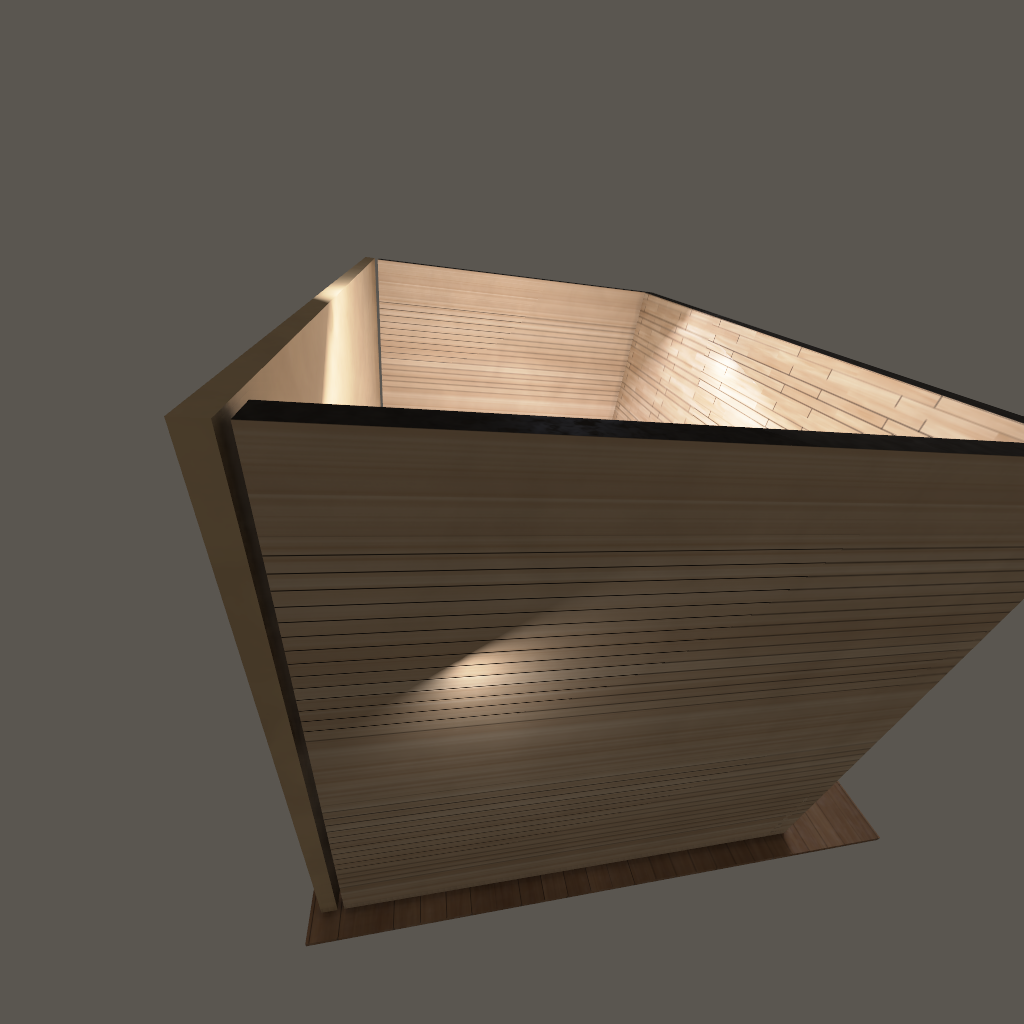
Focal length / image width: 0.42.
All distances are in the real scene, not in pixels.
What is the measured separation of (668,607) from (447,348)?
10.930 ft

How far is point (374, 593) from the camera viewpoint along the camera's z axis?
1028 mm

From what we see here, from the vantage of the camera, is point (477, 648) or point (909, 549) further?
point (909, 549)

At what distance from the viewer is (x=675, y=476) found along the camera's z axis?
0.991 meters

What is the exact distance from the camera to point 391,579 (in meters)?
1.014

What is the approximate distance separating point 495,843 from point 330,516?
5.918 feet

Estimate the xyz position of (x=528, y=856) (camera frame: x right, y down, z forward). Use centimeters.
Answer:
(7.8, 162.8, 208.2)

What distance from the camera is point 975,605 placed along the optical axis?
4.997ft

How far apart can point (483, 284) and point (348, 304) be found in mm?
1787

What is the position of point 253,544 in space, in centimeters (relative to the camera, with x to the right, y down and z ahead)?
(-55.8, 7.0, 95.2)

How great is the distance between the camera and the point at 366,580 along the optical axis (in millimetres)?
1003

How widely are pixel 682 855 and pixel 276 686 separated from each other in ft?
7.998

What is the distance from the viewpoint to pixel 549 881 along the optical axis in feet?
7.313

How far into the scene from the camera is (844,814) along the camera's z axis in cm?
268.6

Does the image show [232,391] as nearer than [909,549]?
Yes

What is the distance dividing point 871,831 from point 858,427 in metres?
2.430

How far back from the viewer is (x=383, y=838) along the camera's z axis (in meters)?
1.723

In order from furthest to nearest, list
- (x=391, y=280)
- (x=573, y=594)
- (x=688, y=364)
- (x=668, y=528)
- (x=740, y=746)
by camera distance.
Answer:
(x=391, y=280) > (x=688, y=364) > (x=740, y=746) > (x=573, y=594) > (x=668, y=528)

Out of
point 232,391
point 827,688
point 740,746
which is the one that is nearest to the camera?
point 232,391

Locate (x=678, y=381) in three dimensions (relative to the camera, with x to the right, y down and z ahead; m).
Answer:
(1.291, -1.012, 3.417)

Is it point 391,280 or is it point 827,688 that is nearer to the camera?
point 827,688

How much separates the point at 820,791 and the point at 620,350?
3.585 metres

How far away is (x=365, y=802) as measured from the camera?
154.7 centimetres
